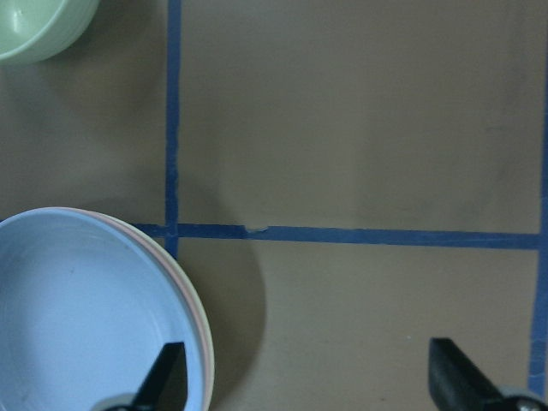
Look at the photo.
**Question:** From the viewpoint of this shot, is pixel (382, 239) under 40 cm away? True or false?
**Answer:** True

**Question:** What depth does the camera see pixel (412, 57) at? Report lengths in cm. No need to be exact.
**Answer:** Approximately 25 cm.

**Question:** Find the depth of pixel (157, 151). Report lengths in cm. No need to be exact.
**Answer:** Maybe 28 cm.

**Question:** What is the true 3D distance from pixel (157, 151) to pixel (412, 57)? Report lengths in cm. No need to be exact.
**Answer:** It's about 18 cm.

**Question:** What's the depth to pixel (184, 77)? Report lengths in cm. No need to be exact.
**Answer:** It's about 28 cm away.

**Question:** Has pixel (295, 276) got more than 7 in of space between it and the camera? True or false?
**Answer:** True

